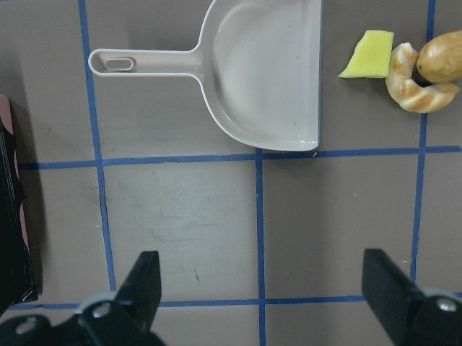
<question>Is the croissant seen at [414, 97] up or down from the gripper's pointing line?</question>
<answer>In the gripper's frame, the vertical direction toward the croissant seen at [414, 97] is up.</answer>
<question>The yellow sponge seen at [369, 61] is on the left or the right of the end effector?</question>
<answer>Relative to the gripper, the yellow sponge seen at [369, 61] is on the right.</answer>
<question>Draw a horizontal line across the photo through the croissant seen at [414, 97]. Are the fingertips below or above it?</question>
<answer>The fingertips appear below the croissant seen at [414, 97] in the photo.</answer>
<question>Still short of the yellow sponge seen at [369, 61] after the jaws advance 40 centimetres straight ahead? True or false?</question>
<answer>False.</answer>
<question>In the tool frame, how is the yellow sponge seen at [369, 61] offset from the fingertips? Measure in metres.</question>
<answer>The fingertips will meet the yellow sponge seen at [369, 61] after a gripper-frame move of 0.155 metres right, 0.122 metres up and 0.316 metres forward.</answer>
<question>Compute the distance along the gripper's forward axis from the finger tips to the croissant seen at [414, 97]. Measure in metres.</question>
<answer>Ignoring sideways offset, the croissant seen at [414, 97] is ahead of the fingertips along the gripper's axis by 0.322 metres.</answer>
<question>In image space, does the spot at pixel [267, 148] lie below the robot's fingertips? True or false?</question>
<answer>False.</answer>
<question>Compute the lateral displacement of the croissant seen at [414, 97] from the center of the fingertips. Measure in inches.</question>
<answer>The horizontal offset in the image from the tool tip to the croissant seen at [414, 97] is 8.7 inches right.</answer>
